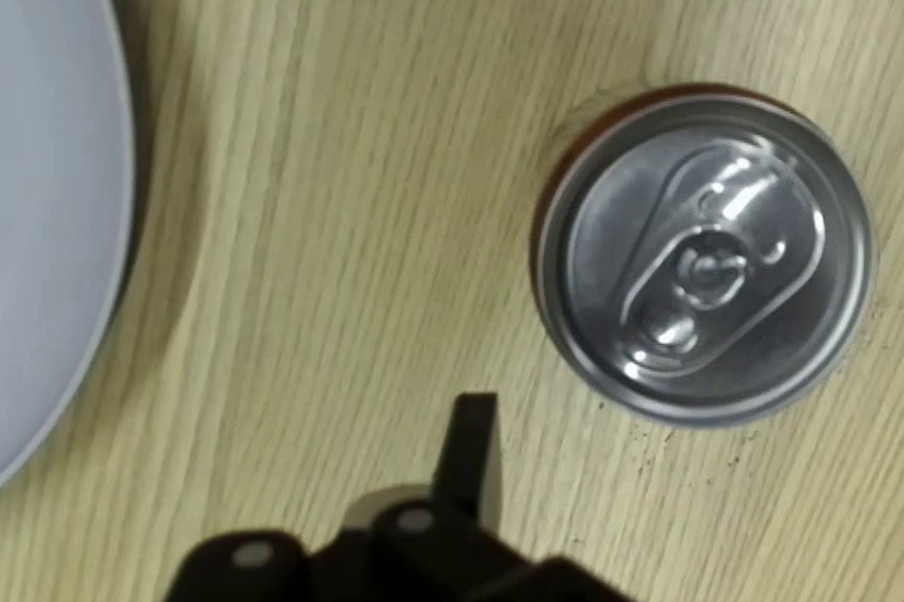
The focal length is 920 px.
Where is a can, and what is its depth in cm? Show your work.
Position in the image: (703, 238)
Edges: (640, 413), (765, 99)
Span in the image = sqrt((765 - 640)**2 + (413 - 99)**2) = 338 px
Physical span ~ 5.4 cm
Depth = focal length * physical span / span in the image = 920 * 5.4 / 338 = 14.7 cm
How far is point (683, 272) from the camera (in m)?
0.147
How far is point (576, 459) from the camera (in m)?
0.266
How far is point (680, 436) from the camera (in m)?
0.265
